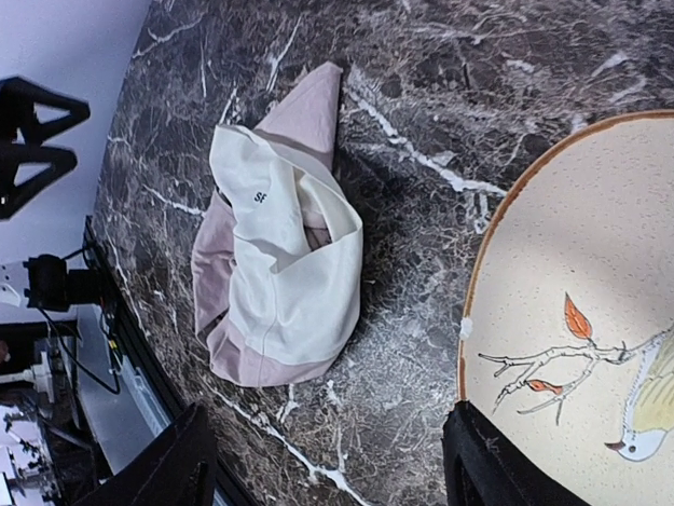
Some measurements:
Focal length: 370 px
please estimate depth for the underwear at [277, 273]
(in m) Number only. 0.215
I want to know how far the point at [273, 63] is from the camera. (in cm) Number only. 28.4
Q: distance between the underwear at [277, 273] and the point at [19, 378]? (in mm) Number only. 1533
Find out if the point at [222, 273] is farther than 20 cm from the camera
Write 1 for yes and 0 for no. 1
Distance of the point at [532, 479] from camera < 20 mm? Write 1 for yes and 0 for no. 0
